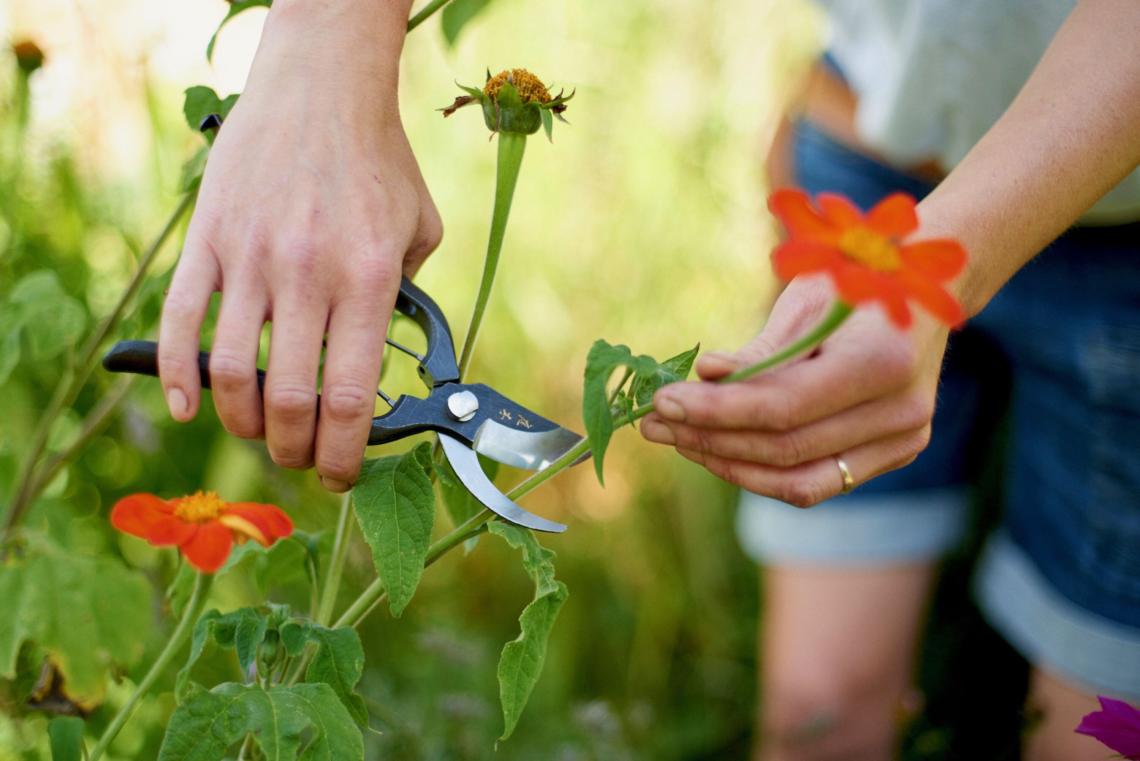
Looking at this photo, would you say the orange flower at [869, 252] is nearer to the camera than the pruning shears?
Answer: Yep.
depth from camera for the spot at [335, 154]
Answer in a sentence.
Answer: From the viewpoint of this photo, the spot at [335, 154] is 43 cm away.
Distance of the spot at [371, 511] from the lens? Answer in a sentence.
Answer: The depth at the spot at [371, 511] is 42 cm.
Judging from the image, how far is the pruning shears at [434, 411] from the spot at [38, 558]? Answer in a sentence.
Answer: Between the pruning shears at [434, 411] and the spot at [38, 558], the distance is 22 cm.
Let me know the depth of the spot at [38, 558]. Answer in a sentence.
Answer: The spot at [38, 558] sits 54 cm from the camera.
